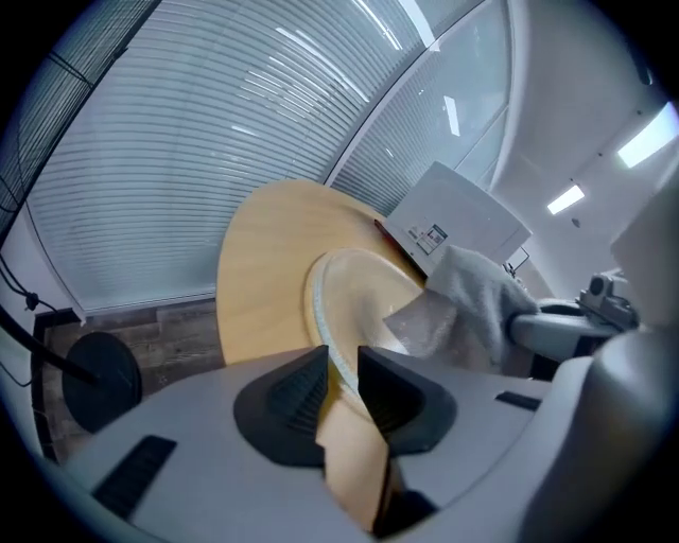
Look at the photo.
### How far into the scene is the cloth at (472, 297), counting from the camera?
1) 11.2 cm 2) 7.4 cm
1) 11.2 cm

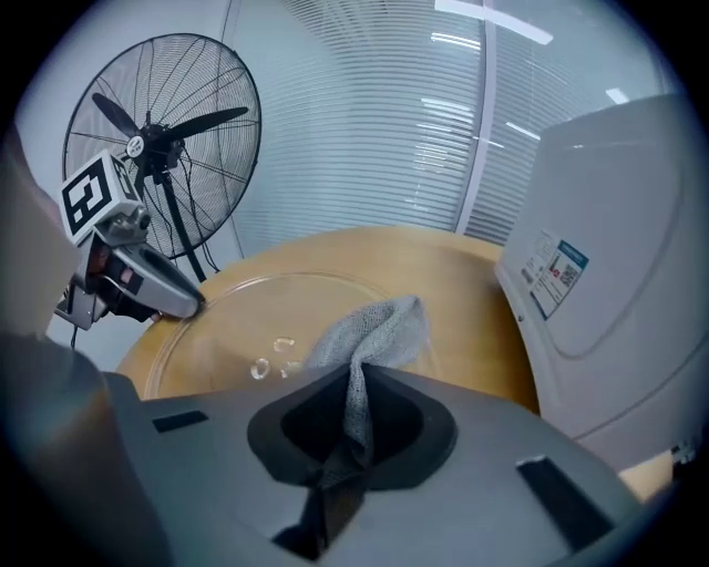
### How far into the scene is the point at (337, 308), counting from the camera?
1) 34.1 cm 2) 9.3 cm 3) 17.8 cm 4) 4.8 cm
3) 17.8 cm

